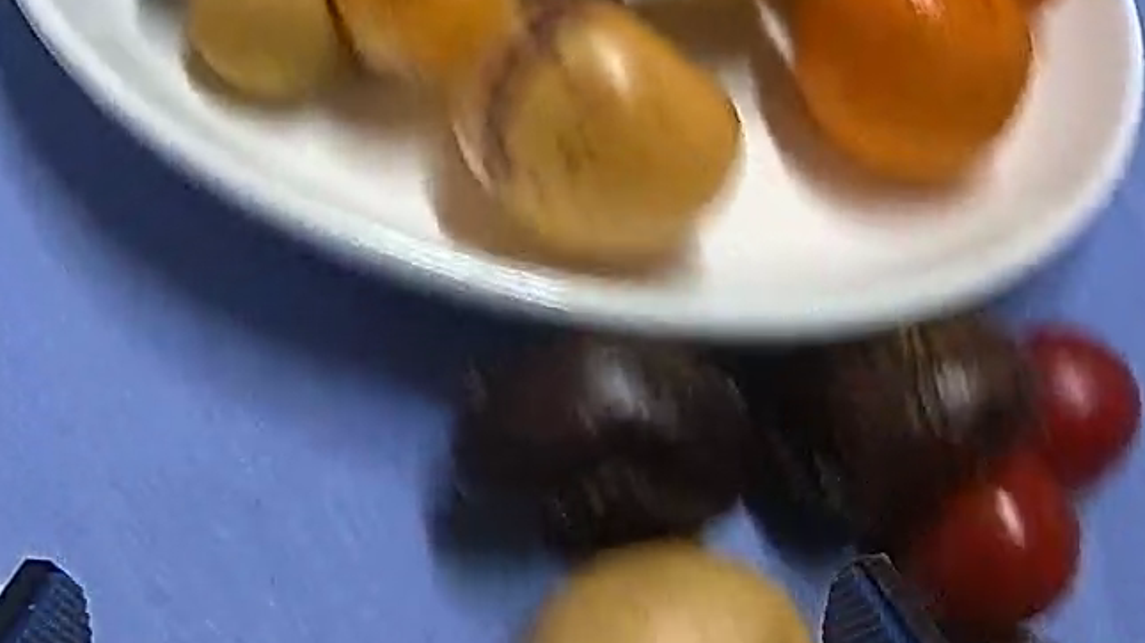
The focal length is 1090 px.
**0.05 m of clearance, enough for the dark brown fruit at x=597, y=437? Yes or no?**
Yes

**length the dark brown fruit at x=597, y=437 please
Give it in meters.**
0.039 m

**Depth reading at the dark brown fruit at x=597, y=437, in meters?**
0.135 m

